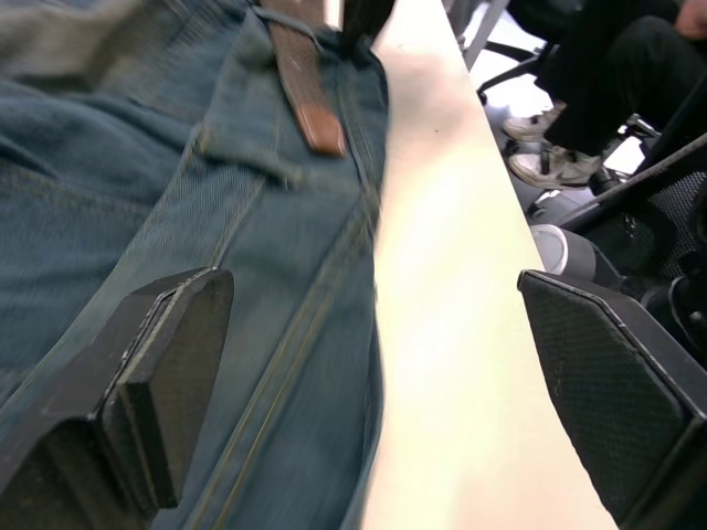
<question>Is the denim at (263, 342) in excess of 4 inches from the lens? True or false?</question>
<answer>True</answer>
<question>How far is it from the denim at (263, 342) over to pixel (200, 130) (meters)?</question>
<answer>Approximately 0.114 meters.</answer>
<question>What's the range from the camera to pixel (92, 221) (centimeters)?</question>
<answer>Roughly 17.8 centimeters.</answer>
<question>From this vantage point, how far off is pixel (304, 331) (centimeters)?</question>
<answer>17.8 centimeters, roughly.</answer>
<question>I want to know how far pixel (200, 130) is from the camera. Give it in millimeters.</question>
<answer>Its depth is about 214 millimeters.</answer>
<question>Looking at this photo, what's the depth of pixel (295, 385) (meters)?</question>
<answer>0.164 meters.</answer>
